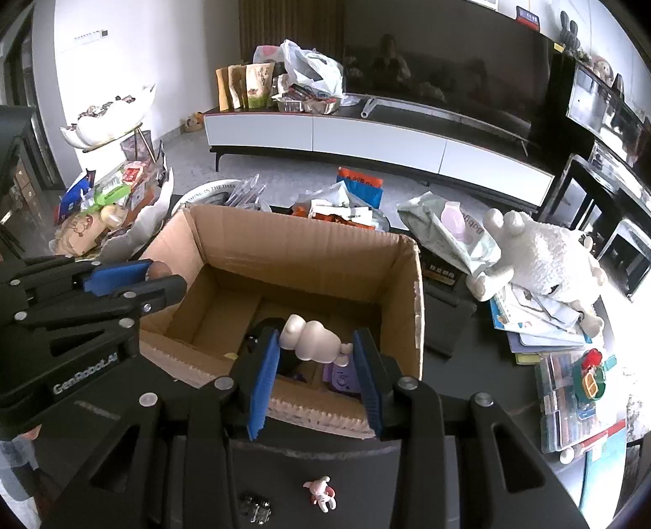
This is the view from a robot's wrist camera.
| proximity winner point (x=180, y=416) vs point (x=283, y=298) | Point (x=180, y=416). |
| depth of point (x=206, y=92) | 234 centimetres. |
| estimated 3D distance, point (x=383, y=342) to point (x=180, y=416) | 18 centimetres. |
